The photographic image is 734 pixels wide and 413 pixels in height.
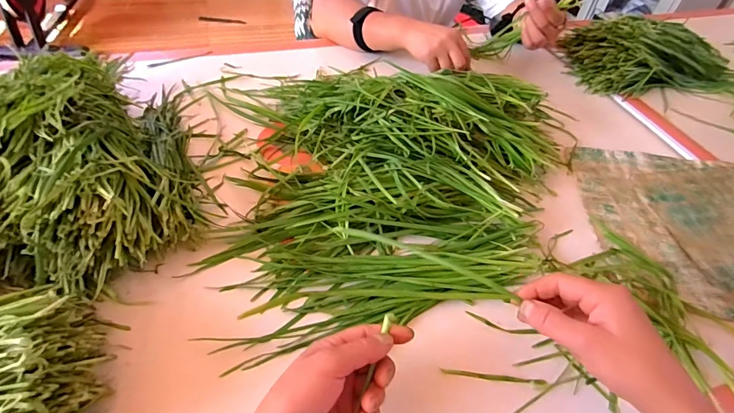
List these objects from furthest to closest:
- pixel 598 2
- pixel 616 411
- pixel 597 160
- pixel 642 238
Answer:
pixel 598 2 > pixel 597 160 > pixel 642 238 > pixel 616 411

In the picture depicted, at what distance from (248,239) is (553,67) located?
66.3 cm

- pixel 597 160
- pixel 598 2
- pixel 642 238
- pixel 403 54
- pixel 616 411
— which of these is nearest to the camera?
pixel 616 411

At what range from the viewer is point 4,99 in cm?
43.0

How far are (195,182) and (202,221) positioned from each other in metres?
0.078

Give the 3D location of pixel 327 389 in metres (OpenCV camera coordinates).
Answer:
(-0.028, 0.131, 0.286)

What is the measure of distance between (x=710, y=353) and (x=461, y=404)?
0.260 metres

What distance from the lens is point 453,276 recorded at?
0.418m

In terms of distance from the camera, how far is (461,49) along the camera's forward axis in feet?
2.129

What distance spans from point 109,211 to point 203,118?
27.0 centimetres

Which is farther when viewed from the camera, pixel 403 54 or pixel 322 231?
pixel 403 54

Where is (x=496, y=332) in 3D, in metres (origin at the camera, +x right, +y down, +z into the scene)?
(0.135, 0.131, 0.414)

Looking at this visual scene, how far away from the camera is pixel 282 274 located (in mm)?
439

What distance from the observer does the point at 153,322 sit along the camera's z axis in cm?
39.1

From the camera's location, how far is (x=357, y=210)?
472mm

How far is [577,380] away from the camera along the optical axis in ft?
1.259

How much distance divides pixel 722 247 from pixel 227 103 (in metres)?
0.704

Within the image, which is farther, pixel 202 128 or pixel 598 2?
pixel 598 2

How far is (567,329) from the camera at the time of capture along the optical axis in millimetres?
286

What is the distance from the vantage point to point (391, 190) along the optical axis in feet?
1.604

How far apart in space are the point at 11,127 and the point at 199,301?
258 millimetres

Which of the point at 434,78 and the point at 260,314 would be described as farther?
the point at 434,78

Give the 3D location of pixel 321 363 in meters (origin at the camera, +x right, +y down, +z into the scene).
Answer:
(-0.033, 0.114, 0.290)
